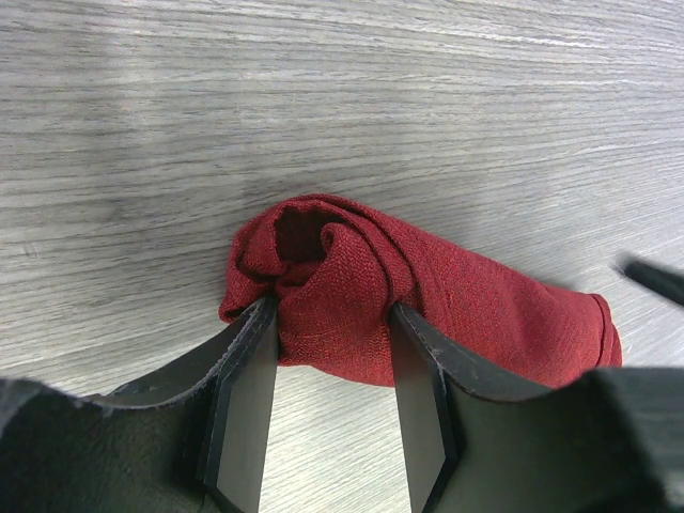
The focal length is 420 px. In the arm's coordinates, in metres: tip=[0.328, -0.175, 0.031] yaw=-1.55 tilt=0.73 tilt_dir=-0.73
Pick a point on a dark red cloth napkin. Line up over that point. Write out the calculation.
Dark red cloth napkin: pixel (338, 261)
Going straight down, the gripper lands at: (333, 310)
Error right in the image ~ -0.005 m
Error up in the image ~ 0.023 m
Image right, in the arm's axes = (cos(yaw), sin(yaw)) = (cos(-1.55), sin(-1.55)) = (0.021, -1.000)
Image up, in the arm's axes = (-sin(yaw), cos(yaw)) = (1.000, 0.021)
Move = error right * image right + error up * image up = -0.005 * (0.021, -1.000) + 0.023 * (1.000, 0.021) = (0.023, 0.005) m
Goal = tip + move = (0.328, -0.175) + (0.023, 0.005) = (0.351, -0.170) m
Length of the move = sqrt(0.023**2 + 0.005**2) = 0.024 m
Lined up already (within 0.02 m)? 0.024 >= 0.02, so no
